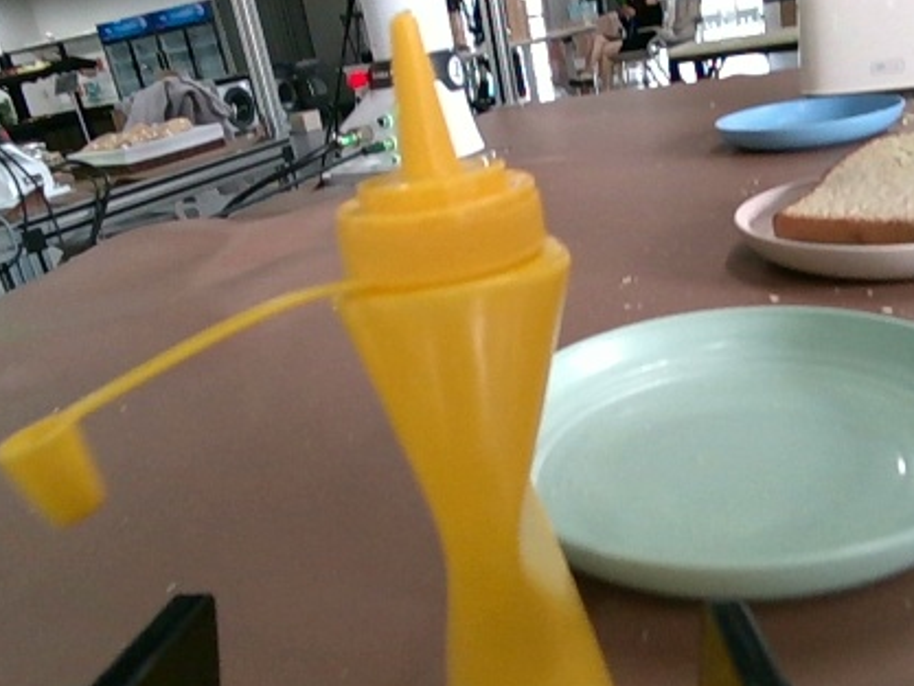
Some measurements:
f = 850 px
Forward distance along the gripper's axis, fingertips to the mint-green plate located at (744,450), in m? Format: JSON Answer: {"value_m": 0.162}
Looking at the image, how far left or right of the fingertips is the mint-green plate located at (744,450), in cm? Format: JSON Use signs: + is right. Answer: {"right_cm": 9.7}
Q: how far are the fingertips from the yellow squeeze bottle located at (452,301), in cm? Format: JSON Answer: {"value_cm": 6.6}
